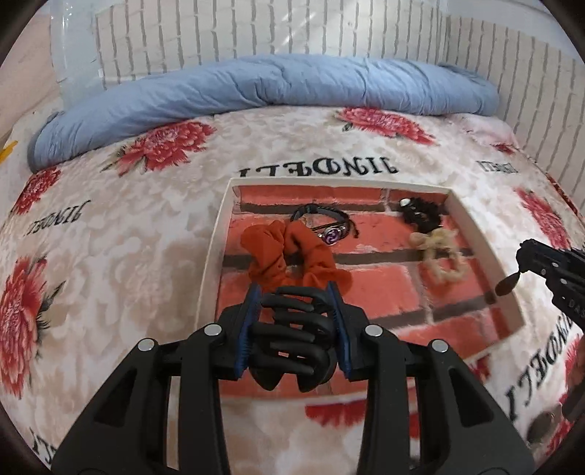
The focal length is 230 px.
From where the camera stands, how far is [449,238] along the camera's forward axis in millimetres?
227

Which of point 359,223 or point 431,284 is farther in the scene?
point 359,223

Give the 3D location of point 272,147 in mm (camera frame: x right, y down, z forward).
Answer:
(-38, -160, 402)

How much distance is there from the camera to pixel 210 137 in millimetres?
451

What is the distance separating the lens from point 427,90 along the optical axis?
58.7 centimetres

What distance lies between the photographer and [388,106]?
0.62m

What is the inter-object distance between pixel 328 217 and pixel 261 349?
8.43 inches

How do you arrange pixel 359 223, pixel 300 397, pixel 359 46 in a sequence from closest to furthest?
pixel 300 397 < pixel 359 223 < pixel 359 46

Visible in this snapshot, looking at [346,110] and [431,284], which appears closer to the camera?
[431,284]

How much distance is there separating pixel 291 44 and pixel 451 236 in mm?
1024

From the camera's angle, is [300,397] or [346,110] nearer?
[300,397]

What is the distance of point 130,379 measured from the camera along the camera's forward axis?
0.05 metres

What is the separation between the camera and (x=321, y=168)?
349mm

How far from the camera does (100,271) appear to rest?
20.5cm

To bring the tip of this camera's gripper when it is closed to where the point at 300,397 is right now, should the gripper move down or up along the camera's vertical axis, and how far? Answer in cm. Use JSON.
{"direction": "down", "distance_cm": 9.3}

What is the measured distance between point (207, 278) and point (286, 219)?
124 mm

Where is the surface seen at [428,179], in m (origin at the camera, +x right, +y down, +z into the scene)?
(0.252, -0.099, 0.357)

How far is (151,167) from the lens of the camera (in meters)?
0.36

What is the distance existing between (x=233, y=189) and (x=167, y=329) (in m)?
0.18

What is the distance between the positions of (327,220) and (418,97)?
2.260 ft

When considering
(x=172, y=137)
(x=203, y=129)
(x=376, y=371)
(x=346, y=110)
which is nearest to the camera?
(x=376, y=371)

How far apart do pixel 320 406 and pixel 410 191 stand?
11.53 inches

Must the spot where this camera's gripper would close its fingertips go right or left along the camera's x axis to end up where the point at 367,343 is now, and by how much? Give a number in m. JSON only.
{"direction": "right", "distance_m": 0.026}

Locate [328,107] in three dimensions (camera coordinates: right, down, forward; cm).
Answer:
(11.0, -37.9, 60.3)

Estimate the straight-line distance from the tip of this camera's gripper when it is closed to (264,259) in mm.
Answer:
55

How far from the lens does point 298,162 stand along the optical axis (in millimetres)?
365

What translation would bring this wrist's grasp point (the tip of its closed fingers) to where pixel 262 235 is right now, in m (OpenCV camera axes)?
(-0.025, -0.033, 0.055)
